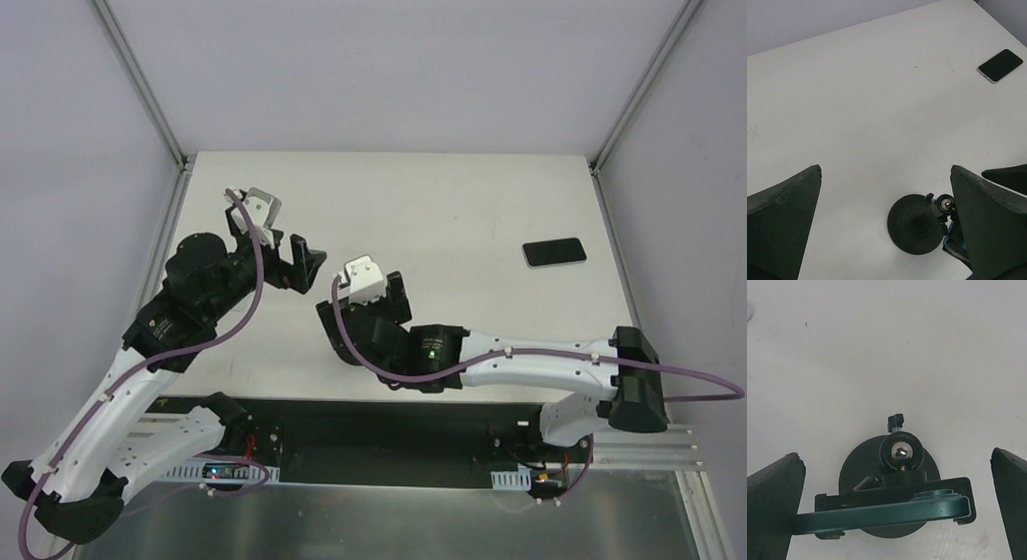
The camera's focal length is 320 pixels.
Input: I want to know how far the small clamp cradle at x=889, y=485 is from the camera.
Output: 7.5in, roughly.
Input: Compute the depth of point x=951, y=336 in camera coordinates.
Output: About 16.8in.
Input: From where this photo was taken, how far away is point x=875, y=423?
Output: 15.2in from the camera.
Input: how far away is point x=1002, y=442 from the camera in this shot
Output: Point x=1002, y=442 sits about 15.0in away.
